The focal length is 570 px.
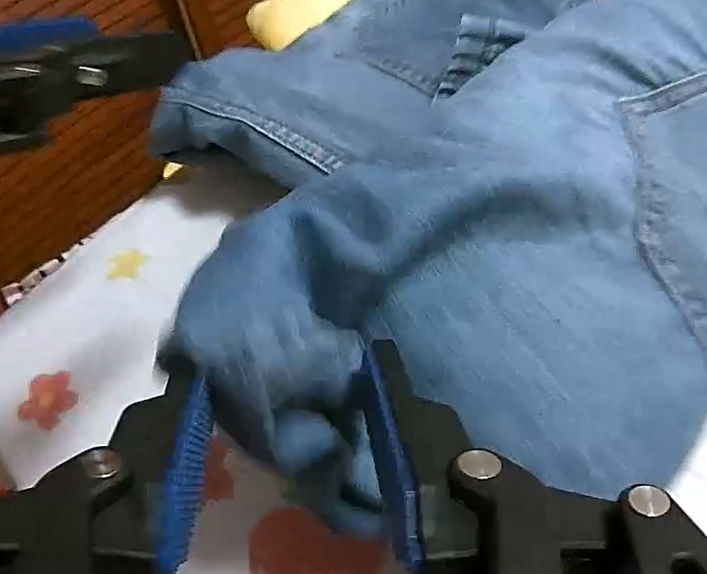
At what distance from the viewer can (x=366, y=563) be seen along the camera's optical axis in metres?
0.203

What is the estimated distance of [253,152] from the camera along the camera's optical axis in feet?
0.991

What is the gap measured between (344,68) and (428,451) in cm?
30.0

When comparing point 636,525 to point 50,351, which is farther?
point 50,351

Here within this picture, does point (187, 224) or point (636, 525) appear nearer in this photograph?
point (636, 525)

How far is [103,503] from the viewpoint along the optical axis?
7.6cm

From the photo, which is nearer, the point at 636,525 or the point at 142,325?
the point at 636,525

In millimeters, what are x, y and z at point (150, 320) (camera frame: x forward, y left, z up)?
(300, 109, -20)

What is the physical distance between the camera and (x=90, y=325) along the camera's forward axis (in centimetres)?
30.4

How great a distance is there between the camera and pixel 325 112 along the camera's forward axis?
0.311 metres

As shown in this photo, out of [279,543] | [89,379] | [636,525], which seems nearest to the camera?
[636,525]

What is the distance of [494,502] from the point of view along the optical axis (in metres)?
0.077

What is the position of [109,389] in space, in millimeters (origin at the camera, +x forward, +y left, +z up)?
(274, 122, -55)

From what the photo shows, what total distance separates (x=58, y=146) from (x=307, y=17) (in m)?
0.390

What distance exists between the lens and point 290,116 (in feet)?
1.012

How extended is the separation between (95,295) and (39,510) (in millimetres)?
273

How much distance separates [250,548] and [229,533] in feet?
0.039

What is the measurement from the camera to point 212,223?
34.3 centimetres

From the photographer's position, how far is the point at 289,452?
13.5 cm

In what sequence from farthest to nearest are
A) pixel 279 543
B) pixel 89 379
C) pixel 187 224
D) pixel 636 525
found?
pixel 187 224 > pixel 89 379 > pixel 279 543 > pixel 636 525

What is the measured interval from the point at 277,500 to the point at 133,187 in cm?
74.2

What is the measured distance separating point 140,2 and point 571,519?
2.747 ft

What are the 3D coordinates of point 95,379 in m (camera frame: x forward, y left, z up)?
(0.280, 0.133, -0.052)
